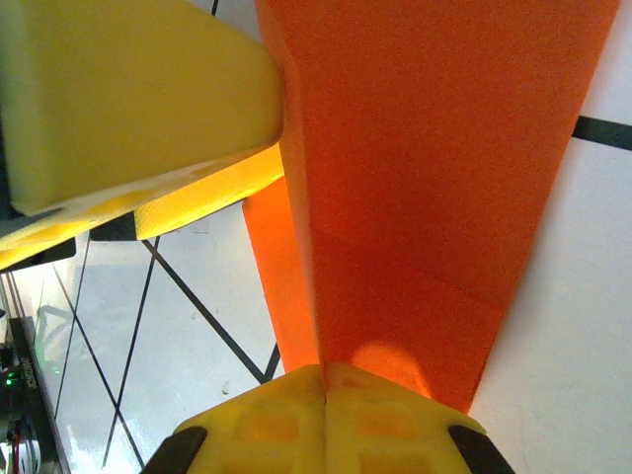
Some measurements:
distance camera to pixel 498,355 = 3.2 inches
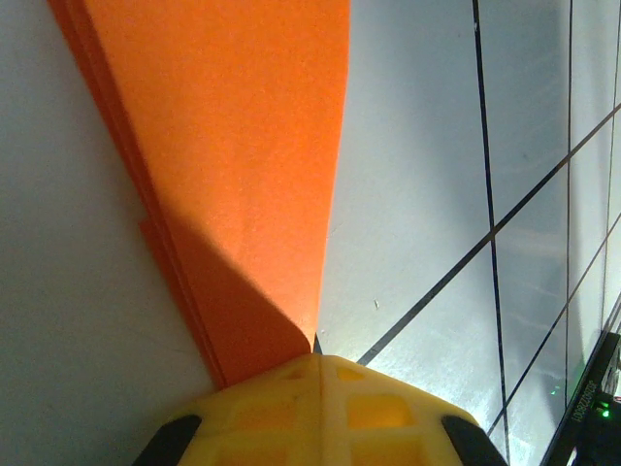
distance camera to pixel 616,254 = 13.6 inches
